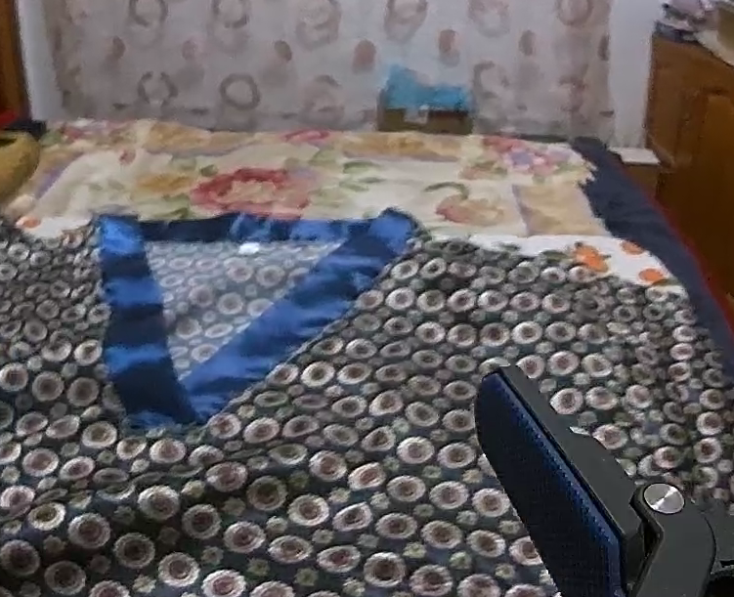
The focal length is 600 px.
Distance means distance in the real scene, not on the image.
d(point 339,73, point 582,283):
73.5 in
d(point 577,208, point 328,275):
36.1 in
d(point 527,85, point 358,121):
25.4 in
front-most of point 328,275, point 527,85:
point 328,275
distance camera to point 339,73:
81.1 in
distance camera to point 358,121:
84.6 in
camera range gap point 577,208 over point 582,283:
30.8 in
